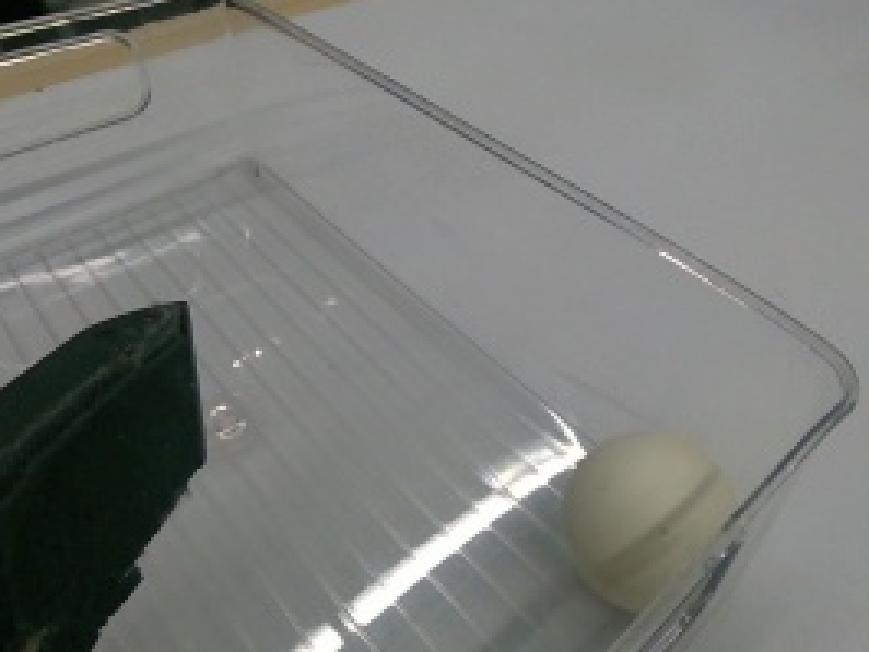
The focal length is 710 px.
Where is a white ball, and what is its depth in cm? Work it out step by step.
Pixel: (650, 496)
Edges: (579, 571), (700, 450)
Size in the image = √((700 - 579)² + (571 - 450)²) = 171 px
True size ≈ 3.8 cm
Depth = focal length × true size / size in the image = 710 × 3.8 / 171 = 15.8 cm
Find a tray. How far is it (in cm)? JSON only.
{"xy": [457, 322], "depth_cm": 25.2}
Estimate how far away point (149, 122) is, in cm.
29.6
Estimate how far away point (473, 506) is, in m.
0.199
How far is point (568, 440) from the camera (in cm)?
21.7
